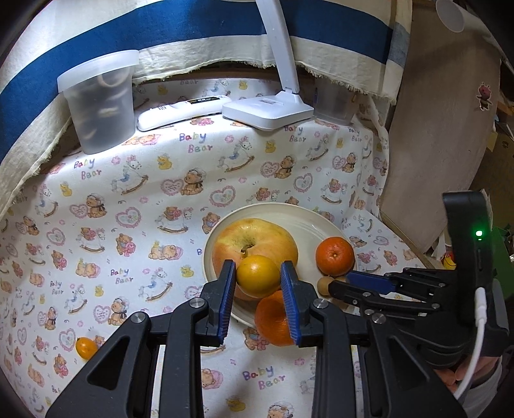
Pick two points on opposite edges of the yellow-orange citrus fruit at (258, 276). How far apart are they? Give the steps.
Actual span ≈ 2.7 cm
Opposite edges: (258, 254), (258, 298)
Apparent span = 298 − 254 = 44 px
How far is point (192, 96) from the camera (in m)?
0.26
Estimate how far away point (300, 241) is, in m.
0.28
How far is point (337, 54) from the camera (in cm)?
17.0
